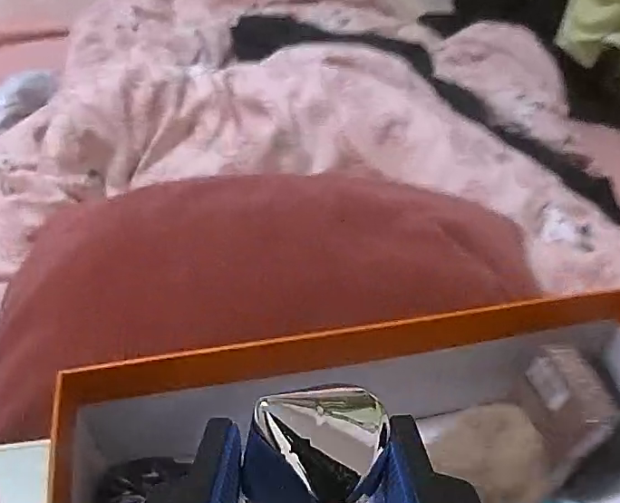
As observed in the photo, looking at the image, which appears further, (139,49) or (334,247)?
(139,49)

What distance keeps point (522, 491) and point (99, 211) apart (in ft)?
0.906

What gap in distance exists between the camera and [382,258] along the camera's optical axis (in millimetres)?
279

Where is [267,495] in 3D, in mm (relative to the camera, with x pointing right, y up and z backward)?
(-9, -49, -105)

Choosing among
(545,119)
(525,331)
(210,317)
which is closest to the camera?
(525,331)

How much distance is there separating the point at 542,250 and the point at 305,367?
349 millimetres

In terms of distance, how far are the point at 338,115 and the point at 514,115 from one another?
313 mm

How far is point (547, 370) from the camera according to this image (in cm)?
19.2

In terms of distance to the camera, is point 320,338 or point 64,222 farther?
point 64,222

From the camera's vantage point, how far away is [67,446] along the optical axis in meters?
0.161

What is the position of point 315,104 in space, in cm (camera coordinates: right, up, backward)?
(0.6, 14.4, -53.6)

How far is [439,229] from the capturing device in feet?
1.003

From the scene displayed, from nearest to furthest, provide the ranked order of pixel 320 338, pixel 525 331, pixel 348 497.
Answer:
pixel 348 497 → pixel 320 338 → pixel 525 331

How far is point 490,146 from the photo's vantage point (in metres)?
0.557

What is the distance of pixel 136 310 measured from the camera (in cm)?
25.2

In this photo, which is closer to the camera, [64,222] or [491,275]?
[491,275]

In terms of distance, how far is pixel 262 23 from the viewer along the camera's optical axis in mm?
894

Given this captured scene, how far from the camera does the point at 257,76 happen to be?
1.863ft

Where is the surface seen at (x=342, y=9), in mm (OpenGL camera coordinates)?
(63, 478, -1028)

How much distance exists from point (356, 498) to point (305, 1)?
120.9 centimetres

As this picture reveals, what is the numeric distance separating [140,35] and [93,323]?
2.504ft

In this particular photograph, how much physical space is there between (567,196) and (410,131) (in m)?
0.186

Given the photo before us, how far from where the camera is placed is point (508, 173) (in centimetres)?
52.3
